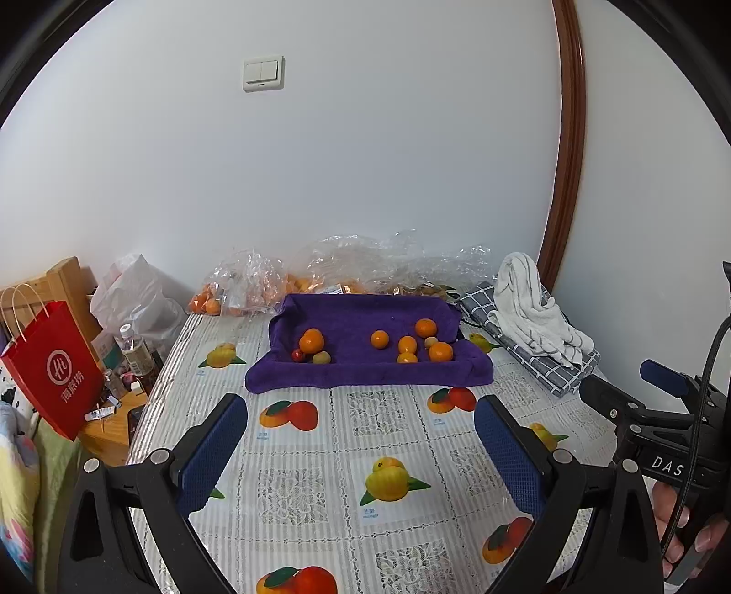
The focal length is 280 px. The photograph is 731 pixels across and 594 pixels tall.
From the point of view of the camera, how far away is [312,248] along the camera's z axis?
0.60 meters

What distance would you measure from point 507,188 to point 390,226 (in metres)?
0.34

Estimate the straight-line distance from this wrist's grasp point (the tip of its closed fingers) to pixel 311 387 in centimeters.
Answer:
30.1

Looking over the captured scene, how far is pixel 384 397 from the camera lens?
40.7cm

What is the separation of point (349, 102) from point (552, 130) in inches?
21.95

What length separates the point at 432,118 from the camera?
0.50 metres

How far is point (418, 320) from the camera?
1.861 ft

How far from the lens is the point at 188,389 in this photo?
1.240 feet

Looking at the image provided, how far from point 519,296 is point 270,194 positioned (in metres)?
0.57

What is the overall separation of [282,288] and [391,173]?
34.6cm

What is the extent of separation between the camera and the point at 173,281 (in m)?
0.64

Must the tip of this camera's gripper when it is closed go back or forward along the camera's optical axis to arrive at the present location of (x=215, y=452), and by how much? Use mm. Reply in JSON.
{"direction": "back", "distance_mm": 51}

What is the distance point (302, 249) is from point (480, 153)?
49.1 cm

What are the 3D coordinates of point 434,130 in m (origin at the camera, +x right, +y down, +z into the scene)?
(0.165, -0.420, 0.514)

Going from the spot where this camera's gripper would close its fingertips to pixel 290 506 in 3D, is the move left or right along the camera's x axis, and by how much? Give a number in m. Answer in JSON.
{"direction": "left", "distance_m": 0.078}

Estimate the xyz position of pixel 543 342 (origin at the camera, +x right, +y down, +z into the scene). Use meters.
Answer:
(0.347, 0.048, 0.450)

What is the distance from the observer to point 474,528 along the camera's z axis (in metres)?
0.23

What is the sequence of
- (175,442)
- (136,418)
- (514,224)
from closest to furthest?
(175,442) < (136,418) < (514,224)

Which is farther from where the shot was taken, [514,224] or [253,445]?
[514,224]

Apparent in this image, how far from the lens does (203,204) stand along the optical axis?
1.783 feet

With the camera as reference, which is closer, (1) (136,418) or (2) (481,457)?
(2) (481,457)

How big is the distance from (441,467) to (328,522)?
15.5cm

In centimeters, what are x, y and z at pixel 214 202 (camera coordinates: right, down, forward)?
(-33.7, -26.6, 54.5)

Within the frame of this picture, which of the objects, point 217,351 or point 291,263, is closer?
point 217,351

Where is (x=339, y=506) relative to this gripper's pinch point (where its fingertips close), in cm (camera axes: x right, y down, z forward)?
(-2.4, 17.6, 13.2)

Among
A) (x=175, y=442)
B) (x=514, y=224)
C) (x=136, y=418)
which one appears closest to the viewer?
(x=175, y=442)

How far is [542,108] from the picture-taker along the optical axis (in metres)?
0.47
